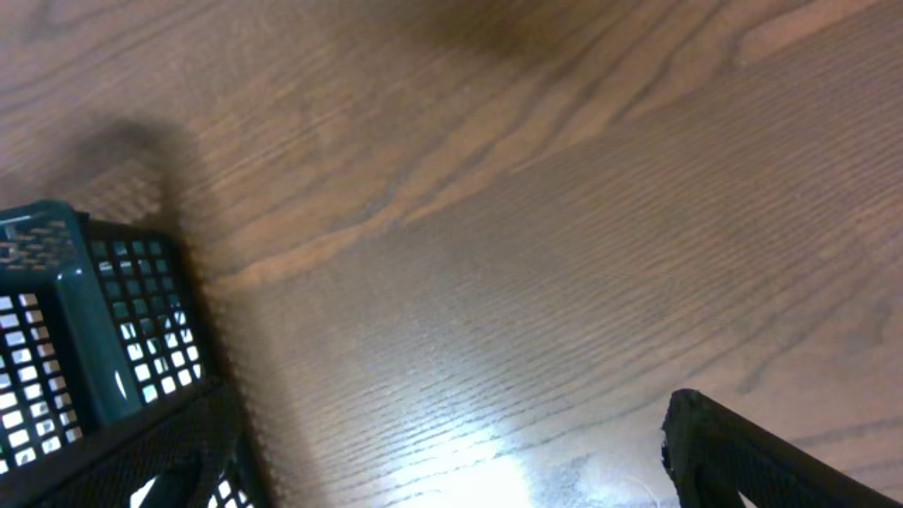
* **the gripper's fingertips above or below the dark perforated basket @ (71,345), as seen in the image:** below
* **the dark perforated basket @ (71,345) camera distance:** 0.319 metres
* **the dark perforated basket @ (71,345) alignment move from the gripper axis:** 0.266 metres to the left / 0.121 metres down
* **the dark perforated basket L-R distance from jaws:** 0.266 metres to the left
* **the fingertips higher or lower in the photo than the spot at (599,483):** higher
